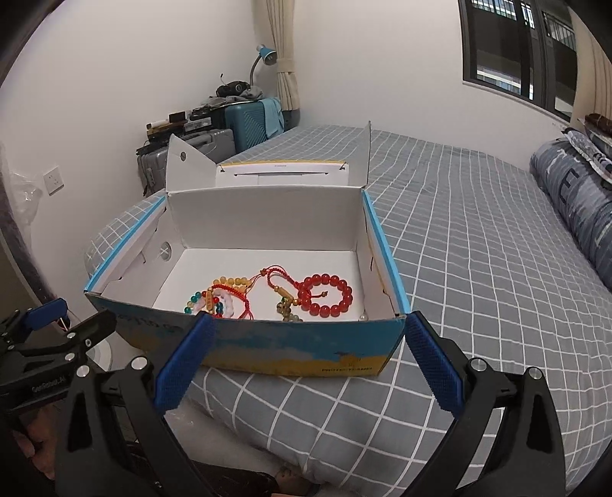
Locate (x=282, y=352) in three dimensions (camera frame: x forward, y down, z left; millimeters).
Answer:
(193, 92, 27)

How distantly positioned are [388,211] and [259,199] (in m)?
0.321

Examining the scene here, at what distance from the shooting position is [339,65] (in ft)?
3.358

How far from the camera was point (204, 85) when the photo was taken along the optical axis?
95.3cm

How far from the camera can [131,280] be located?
25.4 centimetres

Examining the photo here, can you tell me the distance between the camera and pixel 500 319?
25.9 cm

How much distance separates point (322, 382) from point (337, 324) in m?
0.109

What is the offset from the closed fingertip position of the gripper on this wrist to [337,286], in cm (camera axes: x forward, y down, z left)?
(20.6, 1.8, -3.6)

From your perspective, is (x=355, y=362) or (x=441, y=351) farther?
(x=355, y=362)

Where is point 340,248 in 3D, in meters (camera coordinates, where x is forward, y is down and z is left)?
(0.401, -0.001, -0.047)

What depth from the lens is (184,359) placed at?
0.232 feet

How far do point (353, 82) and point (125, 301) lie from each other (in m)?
1.376

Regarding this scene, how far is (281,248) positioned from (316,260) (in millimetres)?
67

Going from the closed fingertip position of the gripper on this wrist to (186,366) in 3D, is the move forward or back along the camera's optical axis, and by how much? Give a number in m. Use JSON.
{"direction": "back", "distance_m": 0.058}

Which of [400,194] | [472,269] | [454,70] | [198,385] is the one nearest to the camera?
[198,385]

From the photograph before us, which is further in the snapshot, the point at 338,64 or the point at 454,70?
the point at 338,64

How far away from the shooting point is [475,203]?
616mm

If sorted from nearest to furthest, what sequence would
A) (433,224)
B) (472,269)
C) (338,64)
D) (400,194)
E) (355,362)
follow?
(355,362)
(472,269)
(433,224)
(400,194)
(338,64)

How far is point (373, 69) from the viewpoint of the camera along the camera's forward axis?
3.167 feet

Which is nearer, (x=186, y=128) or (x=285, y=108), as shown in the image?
(x=186, y=128)

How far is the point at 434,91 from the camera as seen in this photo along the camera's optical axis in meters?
0.886

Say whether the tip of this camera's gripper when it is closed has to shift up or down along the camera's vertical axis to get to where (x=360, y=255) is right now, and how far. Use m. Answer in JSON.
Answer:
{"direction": "up", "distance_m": 0.027}

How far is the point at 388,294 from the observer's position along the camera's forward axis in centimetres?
20.8

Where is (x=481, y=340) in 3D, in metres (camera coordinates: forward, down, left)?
(0.240, 0.124, -0.229)

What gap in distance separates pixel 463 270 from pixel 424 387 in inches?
9.54

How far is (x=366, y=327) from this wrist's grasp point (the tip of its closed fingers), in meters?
0.057

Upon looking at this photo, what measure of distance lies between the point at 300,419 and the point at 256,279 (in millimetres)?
214
